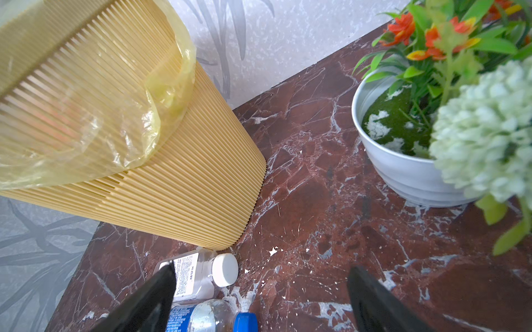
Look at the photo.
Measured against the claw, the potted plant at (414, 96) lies right.
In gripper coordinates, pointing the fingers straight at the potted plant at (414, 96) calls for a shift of 12.9 centimeters right and 6.8 centimeters up.
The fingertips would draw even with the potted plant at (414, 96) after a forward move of 9.7 centimeters.
